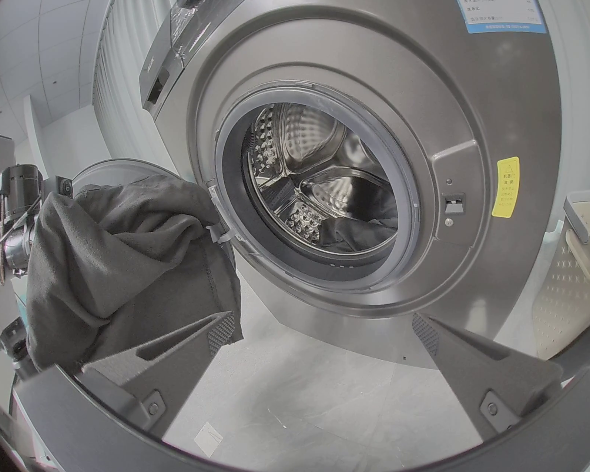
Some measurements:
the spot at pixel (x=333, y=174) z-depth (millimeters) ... 516
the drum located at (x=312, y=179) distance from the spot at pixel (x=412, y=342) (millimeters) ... 508
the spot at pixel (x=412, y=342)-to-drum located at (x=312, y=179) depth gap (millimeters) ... 260
